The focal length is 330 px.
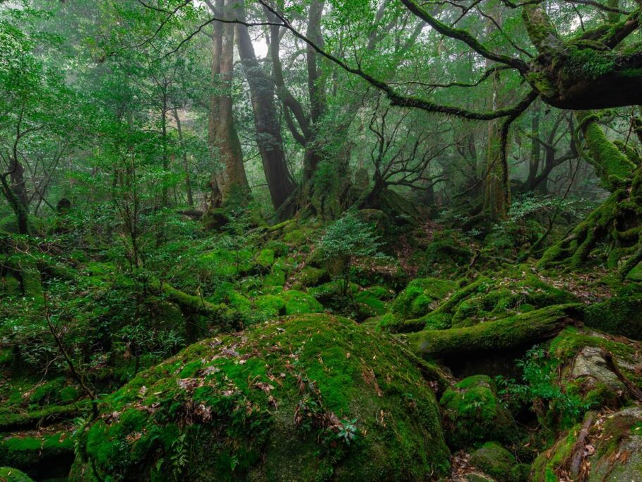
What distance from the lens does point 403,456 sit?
2.93 metres

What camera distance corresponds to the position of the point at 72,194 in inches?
415

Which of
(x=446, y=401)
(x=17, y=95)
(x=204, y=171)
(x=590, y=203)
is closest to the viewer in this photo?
(x=446, y=401)

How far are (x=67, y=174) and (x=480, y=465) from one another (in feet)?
25.3

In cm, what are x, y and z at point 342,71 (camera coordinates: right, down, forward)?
(100, -788, 1541)

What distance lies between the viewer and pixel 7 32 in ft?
27.0

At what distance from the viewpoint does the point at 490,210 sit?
14.9 metres

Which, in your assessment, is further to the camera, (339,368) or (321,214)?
(321,214)

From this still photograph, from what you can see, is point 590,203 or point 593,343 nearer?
point 593,343

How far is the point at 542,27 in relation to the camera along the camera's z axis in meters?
5.03

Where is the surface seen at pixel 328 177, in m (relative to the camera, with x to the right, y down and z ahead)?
(0.35, -3.06, 15.88)

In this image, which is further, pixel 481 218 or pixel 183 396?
pixel 481 218

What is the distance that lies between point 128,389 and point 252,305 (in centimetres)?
406

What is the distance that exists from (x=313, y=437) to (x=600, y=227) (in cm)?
732

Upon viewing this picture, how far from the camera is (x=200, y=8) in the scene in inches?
310

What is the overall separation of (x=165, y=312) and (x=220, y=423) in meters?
3.80

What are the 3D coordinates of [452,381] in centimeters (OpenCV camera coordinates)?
(197, 211, 493)

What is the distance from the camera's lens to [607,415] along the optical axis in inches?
123

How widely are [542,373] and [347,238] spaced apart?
5.54 metres

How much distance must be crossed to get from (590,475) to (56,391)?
6.73 m

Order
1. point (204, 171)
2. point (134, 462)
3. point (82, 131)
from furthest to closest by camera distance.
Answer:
point (204, 171), point (82, 131), point (134, 462)

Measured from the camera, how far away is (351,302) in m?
8.99

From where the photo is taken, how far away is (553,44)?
463 centimetres
